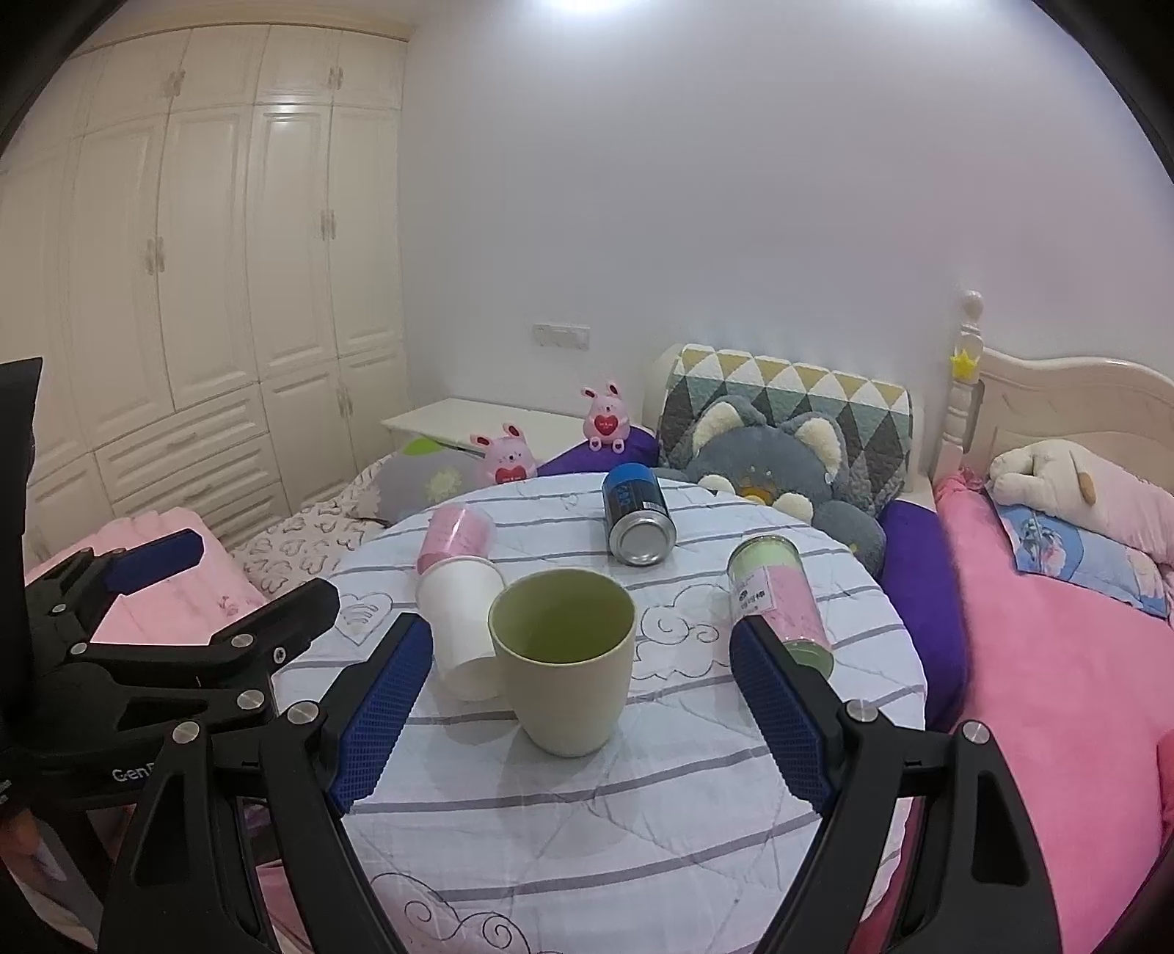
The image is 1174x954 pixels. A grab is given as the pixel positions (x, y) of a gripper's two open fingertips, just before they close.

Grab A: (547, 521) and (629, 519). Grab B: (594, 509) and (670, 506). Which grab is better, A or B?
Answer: B

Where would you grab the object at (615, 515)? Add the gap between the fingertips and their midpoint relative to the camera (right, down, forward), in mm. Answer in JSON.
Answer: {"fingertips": [[596, 517], [670, 507]], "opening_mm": 83, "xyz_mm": [56, 10, 469]}

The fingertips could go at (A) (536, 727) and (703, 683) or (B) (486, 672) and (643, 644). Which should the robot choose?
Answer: B

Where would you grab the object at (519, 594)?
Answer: [[484, 651], [643, 645]]

